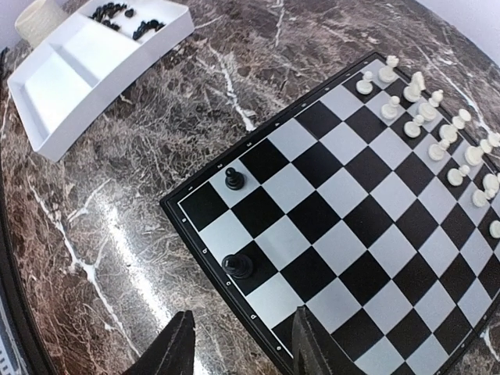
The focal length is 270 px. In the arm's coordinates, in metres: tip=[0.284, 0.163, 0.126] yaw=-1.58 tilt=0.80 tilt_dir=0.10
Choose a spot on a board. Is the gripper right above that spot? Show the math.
Board: pixel (353, 226)
Where the gripper would land: (259, 303)
Offset right in the image ≈ 0.074 m
Offset up in the image ≈ 0.056 m
Image right, in the arm's axes = (cos(yaw), sin(yaw)) = (cos(-1.58), sin(-1.58)) = (-0.009, -1.000)
Image up, in the arm's axes = (-sin(yaw), cos(yaw)) = (1.000, -0.009)
Move = offset right · image right + offset up · image up = 0.074 · (-0.009, -1.000) + 0.056 · (1.000, -0.009) = (0.055, -0.075) m
Goal = tip + move = (0.284, 0.163) + (0.055, -0.075) = (0.339, 0.088) m
Distance to move = √(0.055² + (-0.075)²) = 0.093 m
Lined up (within 0.02 m)? 0.093 ≥ 0.02, so no
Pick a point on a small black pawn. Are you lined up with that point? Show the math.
Small black pawn: pixel (235, 179)
Where the gripper would land: (259, 303)
Offset right in the image ≈ -0.017 m
Offset up in the image ≈ 0.095 m
Image right, in the arm's axes = (cos(yaw), sin(yaw)) = (cos(-1.58), sin(-1.58)) = (-0.009, -1.000)
Image up, in the arm's axes = (-sin(yaw), cos(yaw)) = (1.000, -0.009)
Move = offset right · image right + offset up · image up = -0.017 · (-0.009, -1.000) + 0.095 · (1.000, -0.009) = (0.095, 0.016) m
Goal = tip + move = (0.284, 0.163) + (0.095, 0.016) = (0.379, 0.179) m
Distance to move = √(0.095² + 0.016²) = 0.096 m
Lined up (within 0.02 m)? 0.096 ≥ 0.02, so no
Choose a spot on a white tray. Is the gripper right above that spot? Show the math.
White tray: pixel (86, 62)
Where the gripper would land: (259, 303)
Offset right in the image ≈ -0.261 m
Offset up in the image ≈ 0.317 m
Image right, in the arm's axes = (cos(yaw), sin(yaw)) = (cos(-1.58), sin(-1.58)) = (-0.009, -1.000)
Image up, in the arm's axes = (-sin(yaw), cos(yaw)) = (1.000, -0.009)
Move = offset right · image right + offset up · image up = -0.261 · (-0.009, -1.000) + 0.317 · (1.000, -0.009) = (0.319, 0.258) m
Goal = tip + move = (0.284, 0.163) + (0.319, 0.258) = (0.603, 0.421) m
Distance to move = √(0.319² + 0.258²) = 0.410 m
Lined up (within 0.02 m)? 0.410 ≥ 0.02, so no
